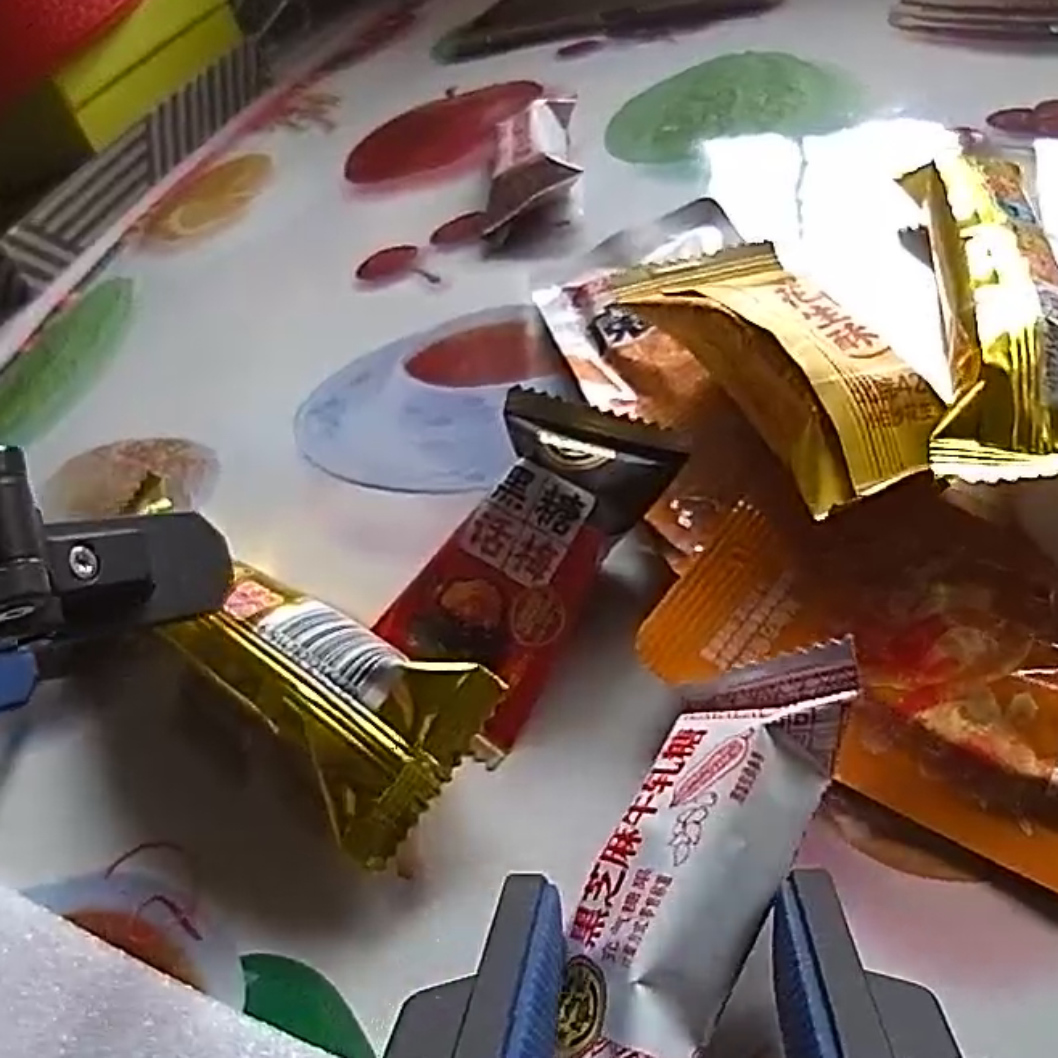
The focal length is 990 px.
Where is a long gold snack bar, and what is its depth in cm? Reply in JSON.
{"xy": [817, 381], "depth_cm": 15.3}
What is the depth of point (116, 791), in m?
0.181
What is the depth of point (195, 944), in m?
0.155
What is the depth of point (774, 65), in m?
0.309
